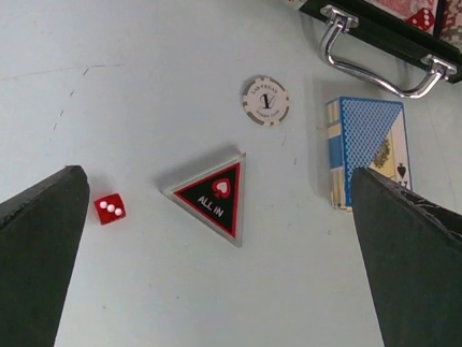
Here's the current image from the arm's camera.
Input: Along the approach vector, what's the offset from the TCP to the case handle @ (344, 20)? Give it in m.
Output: 0.226m
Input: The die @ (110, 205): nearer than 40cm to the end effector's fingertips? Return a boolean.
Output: True
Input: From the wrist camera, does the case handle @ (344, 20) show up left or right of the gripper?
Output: Right
